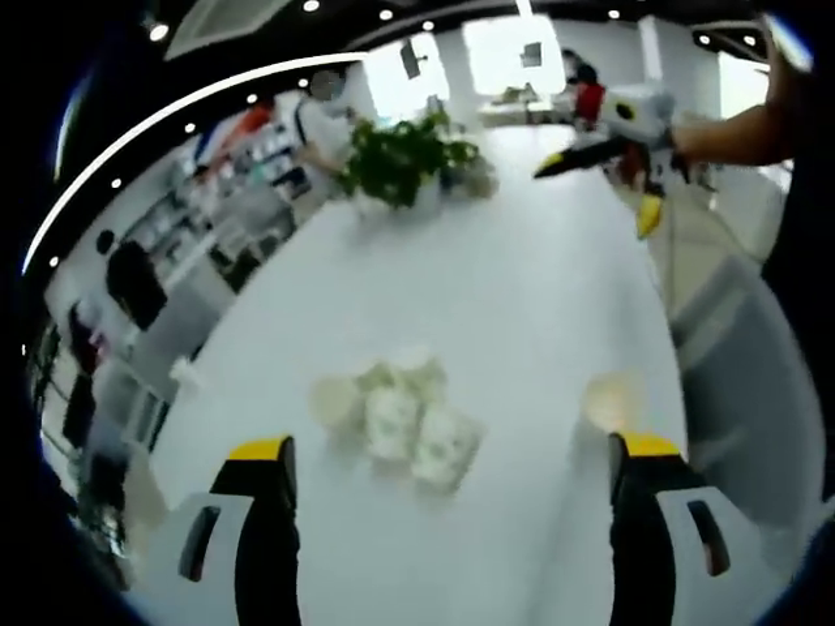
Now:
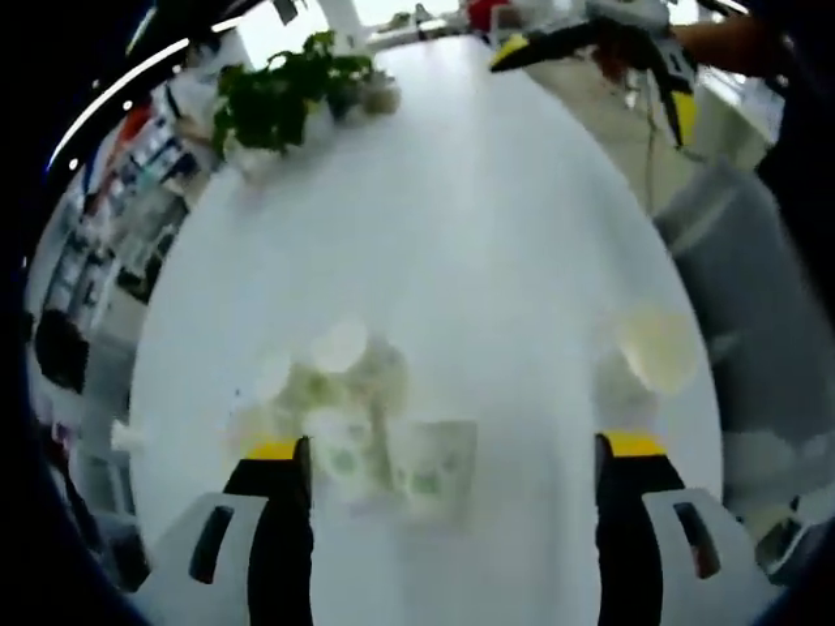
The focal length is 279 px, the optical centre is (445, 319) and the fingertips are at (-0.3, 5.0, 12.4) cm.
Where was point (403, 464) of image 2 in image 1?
[428, 437]
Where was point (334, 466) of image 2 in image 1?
[381, 430]
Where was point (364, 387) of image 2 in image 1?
[417, 388]
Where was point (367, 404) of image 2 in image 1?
[415, 400]
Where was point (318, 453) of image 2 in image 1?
[370, 420]
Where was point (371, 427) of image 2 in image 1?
[414, 413]
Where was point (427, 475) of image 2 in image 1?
[441, 446]
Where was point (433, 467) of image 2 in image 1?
[446, 442]
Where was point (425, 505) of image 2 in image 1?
[432, 468]
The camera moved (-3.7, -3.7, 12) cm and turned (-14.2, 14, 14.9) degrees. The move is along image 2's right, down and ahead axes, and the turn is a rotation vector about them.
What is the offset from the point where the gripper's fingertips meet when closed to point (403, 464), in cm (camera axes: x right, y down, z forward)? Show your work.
Same point in image 1: (428, 437)
Lens distortion: small
Without the rotation = (428, 437) rotated by (14.2, -14, -14.9) degrees = (383, 374)
Shift in y = 374 − 464 = -90 px
Pixels from centre = 374 − 319 = 55 px
Depth = (focal length × move down − pixels from centre × move ahead) / shift = (279 × (-3.7) − 55 × 12) / (-90) = (-1032.3 − 660) / (-90) = -1692.3 / (-90) = 18.8 cm
Right of the camera ≈ -3.2 cm
Down from the camera ≈ 10.9 cm
Offset = (right, down, depth) − fingertips = (-3.2, 10.9, 18.8) − (-0.3, 5.0, 12.4) = (-2.9, 5.9, 6.4) cm
Would the fingertips close on that exact spot? no
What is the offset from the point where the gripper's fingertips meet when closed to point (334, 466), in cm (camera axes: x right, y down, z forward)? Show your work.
Same point in image 1: (381, 430)
Lens distortion: too large to triangulate
Depth ≈ 18.7 cm
Right of the camera ≈ -8.9 cm
Down from the camera ≈ 11.7 cm
Offset = (right, down, depth) − fingertips = (-8.9, 11.7, 18.7) − (-0.3, 5.0, 12.4) = (-8.6, 6.7, 6.3) cm
Would the fingertips close on that exact spot? no
